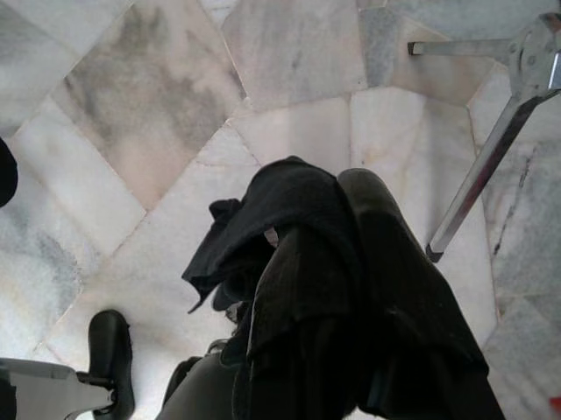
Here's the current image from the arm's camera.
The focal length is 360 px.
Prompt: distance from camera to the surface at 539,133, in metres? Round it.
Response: Roughly 0.68m

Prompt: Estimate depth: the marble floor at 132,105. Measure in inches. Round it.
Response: Roughly 27in

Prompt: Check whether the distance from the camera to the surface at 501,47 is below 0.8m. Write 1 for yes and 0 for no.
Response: 1

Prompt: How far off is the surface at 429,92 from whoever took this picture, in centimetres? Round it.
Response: Roughly 68cm

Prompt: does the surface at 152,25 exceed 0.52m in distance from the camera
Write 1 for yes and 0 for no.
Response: 1

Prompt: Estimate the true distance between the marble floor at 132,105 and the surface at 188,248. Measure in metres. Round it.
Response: Roughly 0.30m

